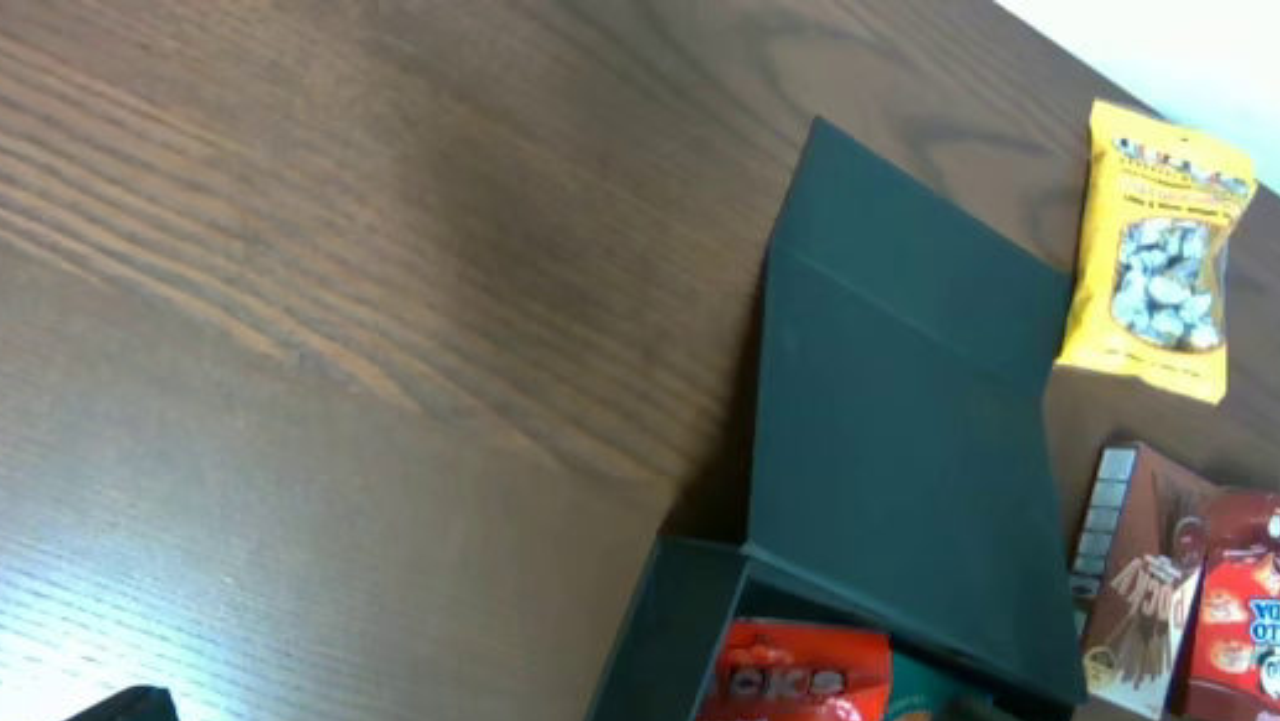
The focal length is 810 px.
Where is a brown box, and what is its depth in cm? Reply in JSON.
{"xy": [1145, 536], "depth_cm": 46.6}
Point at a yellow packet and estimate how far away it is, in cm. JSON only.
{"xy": [1172, 184], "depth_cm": 48.7}
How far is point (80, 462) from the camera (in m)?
0.328
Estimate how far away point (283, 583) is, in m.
0.351
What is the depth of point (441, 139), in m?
0.373
